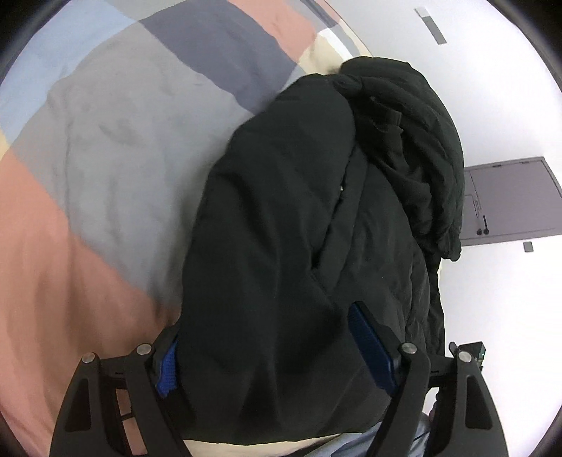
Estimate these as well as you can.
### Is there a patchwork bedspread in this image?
yep

